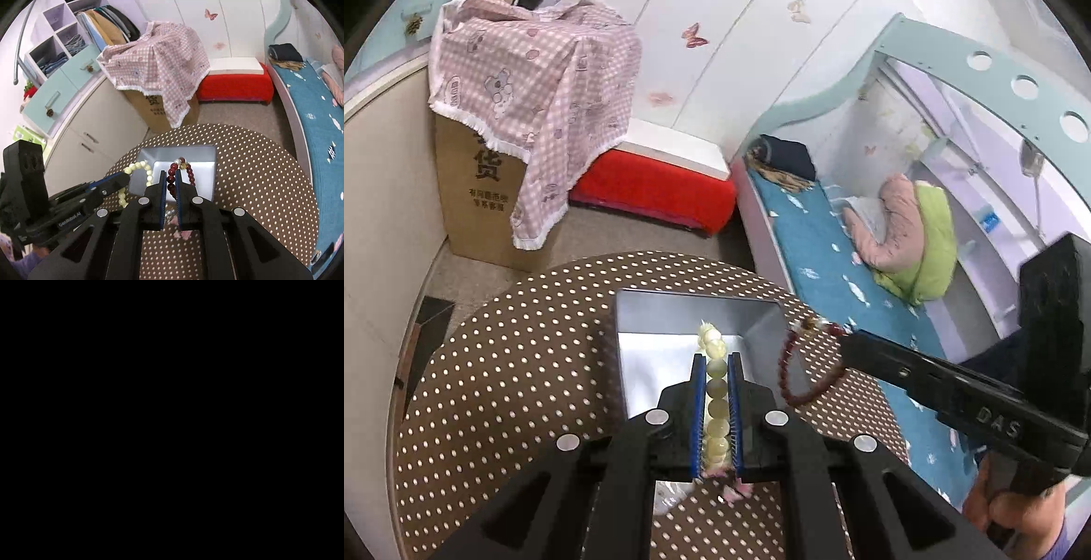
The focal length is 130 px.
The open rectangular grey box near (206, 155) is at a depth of 24 cm.
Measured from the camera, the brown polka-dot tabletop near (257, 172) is 21 cm away.
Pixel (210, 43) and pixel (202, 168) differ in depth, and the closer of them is pixel (202, 168).
